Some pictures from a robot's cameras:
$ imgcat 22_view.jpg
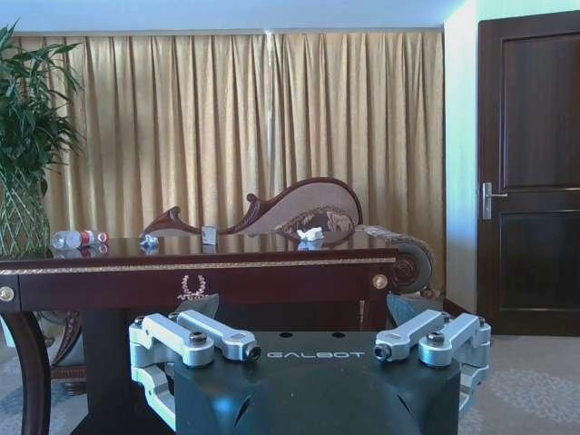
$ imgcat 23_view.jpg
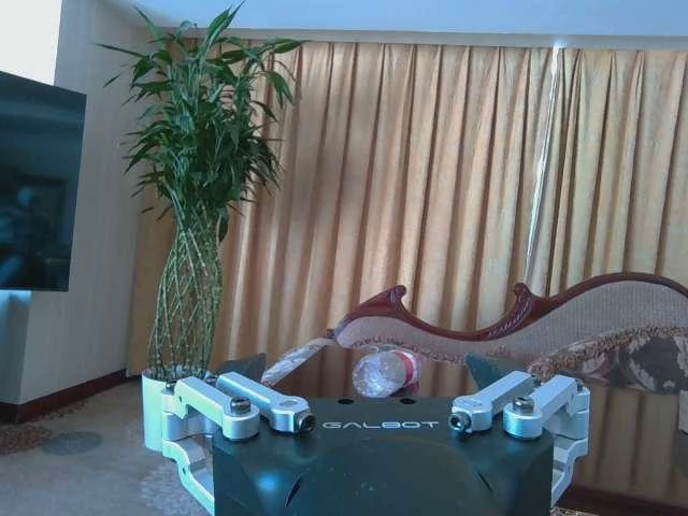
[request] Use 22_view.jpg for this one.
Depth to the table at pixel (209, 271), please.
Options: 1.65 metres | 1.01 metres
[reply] 1.01 metres
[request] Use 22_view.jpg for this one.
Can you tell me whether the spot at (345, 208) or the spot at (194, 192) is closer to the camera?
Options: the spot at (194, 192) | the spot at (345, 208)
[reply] the spot at (345, 208)
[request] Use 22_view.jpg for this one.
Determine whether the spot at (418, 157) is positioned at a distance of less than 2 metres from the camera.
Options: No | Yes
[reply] No
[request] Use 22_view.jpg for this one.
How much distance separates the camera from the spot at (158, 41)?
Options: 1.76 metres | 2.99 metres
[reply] 2.99 metres
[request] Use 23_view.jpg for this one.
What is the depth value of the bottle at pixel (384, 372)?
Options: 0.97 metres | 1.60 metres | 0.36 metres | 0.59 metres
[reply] 0.59 metres
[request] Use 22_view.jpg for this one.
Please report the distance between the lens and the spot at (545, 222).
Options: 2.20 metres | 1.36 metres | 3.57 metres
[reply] 2.20 metres
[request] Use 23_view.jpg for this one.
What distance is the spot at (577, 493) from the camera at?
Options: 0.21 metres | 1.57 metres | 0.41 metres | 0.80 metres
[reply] 0.41 metres
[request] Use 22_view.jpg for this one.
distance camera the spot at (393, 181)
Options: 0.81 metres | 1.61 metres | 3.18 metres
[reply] 3.18 metres
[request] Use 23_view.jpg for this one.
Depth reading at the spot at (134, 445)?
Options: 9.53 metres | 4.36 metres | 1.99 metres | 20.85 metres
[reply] 1.99 metres
